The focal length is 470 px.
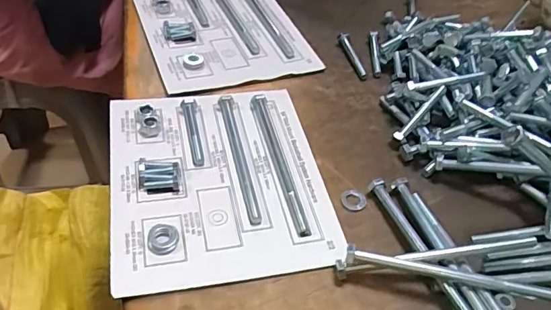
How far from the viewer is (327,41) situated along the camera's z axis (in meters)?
0.648

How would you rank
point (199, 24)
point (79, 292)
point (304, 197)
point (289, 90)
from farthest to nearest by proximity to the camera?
point (79, 292) → point (199, 24) → point (289, 90) → point (304, 197)

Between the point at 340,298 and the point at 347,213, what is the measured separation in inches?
3.38

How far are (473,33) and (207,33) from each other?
1.090 feet

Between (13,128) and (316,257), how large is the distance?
1.405 m

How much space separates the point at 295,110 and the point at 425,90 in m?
0.144

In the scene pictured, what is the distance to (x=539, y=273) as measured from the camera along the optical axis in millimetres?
384

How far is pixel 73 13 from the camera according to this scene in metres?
1.072

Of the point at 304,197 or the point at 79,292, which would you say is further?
the point at 79,292

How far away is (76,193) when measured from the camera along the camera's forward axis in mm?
803

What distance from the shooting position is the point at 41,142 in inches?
59.17

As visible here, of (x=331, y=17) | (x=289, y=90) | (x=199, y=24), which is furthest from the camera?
(x=331, y=17)

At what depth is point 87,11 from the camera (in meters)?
1.071

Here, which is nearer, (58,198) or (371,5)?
(371,5)

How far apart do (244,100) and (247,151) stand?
8.0 centimetres

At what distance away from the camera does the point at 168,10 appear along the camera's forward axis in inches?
25.37

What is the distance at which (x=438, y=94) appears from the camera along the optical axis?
20.10 inches

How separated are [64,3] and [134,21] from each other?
0.504 metres

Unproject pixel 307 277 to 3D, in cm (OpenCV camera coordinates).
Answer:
(2.6, 9.8, 38.0)

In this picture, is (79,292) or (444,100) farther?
(79,292)

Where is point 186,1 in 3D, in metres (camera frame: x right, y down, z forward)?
(-0.128, -0.221, 0.681)

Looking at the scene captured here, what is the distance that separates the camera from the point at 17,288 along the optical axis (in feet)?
2.720

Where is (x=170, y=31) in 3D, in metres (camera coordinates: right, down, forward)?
(-0.135, -0.159, 0.608)
